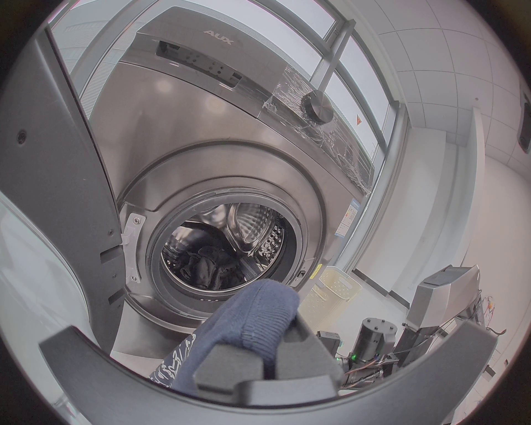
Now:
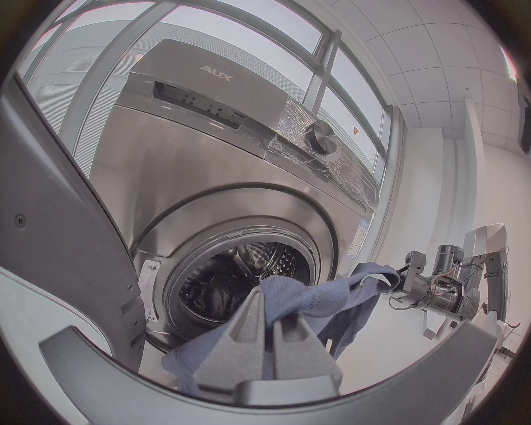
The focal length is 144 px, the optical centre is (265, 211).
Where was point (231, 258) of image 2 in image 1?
[220, 230]
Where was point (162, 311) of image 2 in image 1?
[144, 270]
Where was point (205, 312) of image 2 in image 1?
[190, 281]
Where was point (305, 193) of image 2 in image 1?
[297, 159]
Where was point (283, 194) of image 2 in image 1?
[275, 157]
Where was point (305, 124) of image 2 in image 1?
[302, 92]
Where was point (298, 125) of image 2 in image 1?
[295, 91]
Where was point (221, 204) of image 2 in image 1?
[211, 159]
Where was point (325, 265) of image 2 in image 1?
[312, 241]
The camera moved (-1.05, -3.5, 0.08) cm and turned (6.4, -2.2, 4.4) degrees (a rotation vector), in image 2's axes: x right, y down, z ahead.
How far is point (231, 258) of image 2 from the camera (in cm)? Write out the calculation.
Same point in image 1: (220, 230)
Lens distortion: small
With the camera's turn undone = (220, 230) rotated by (-6.4, 2.2, -4.4) degrees = (227, 250)
Parallax in y = 250 - 258 = -8 px, too small to triangulate
Depth: about 52.8 cm
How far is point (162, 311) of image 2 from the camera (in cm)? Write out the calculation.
Same point in image 1: (144, 270)
Lens distortion: too large to triangulate
Depth: about 18.1 cm
